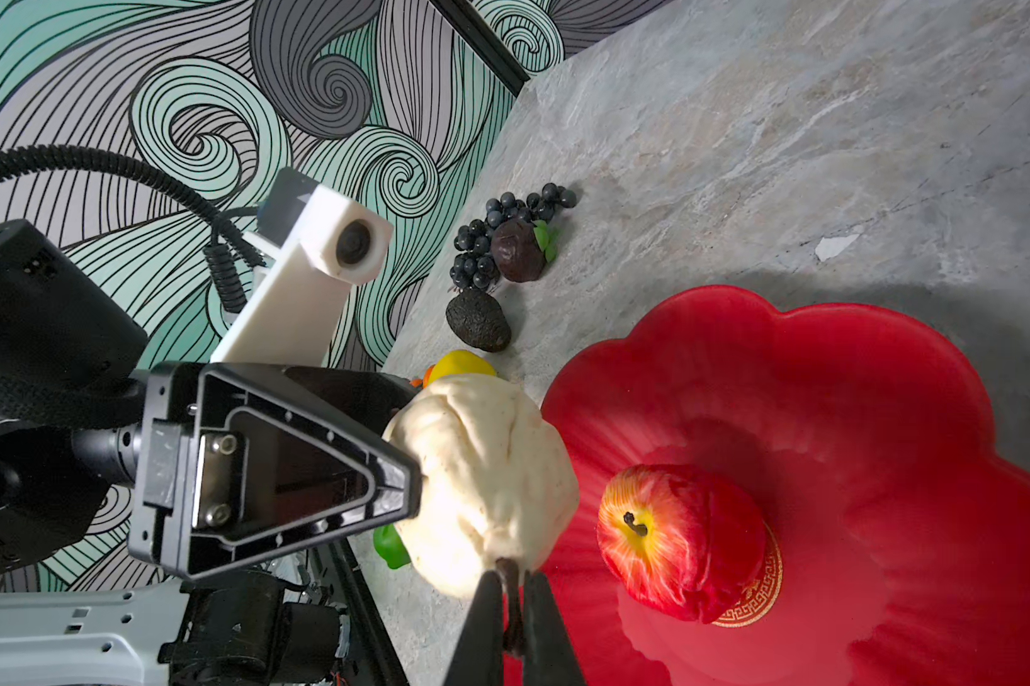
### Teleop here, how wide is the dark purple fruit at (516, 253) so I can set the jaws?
4.6 centimeters

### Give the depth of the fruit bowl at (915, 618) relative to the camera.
16.4 centimeters

